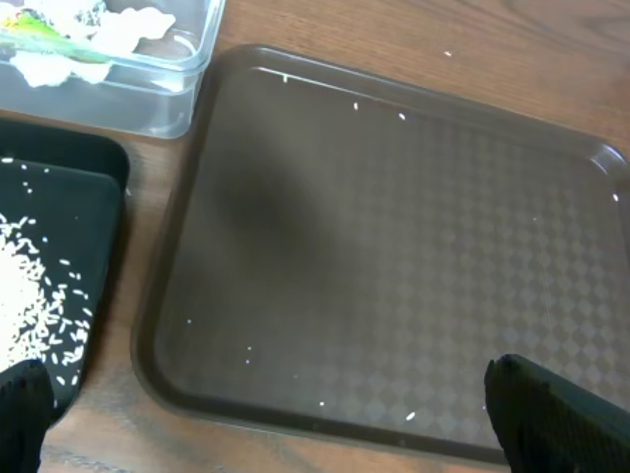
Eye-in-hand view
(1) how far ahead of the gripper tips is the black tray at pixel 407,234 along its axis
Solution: Roughly 0.257 m ahead of the tips.
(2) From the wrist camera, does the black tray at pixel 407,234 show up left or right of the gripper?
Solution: Going by the photo, right.
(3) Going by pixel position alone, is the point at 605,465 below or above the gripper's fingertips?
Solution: In the photo, the point at 605,465 is below the gripper's fingertips.
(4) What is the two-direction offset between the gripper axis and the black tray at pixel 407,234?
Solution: It's 0.109 m right and 0.102 m down.
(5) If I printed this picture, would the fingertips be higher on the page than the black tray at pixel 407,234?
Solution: No.
